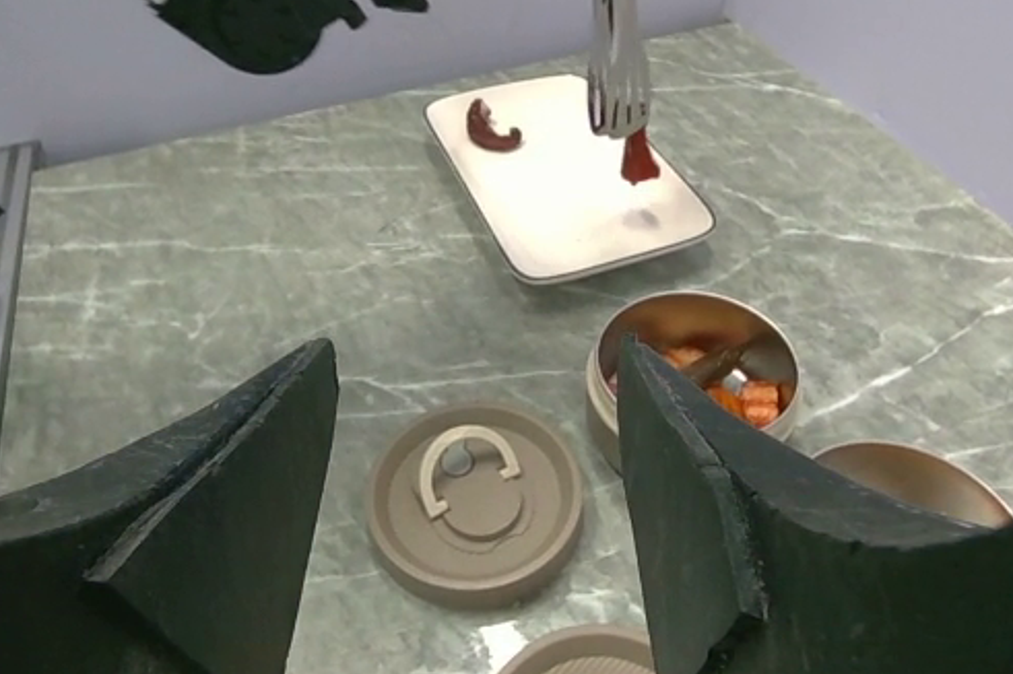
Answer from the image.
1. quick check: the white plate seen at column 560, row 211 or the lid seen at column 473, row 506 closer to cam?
lid
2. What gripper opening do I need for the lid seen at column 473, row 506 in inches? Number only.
4.3
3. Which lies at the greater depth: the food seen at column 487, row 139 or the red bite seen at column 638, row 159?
food
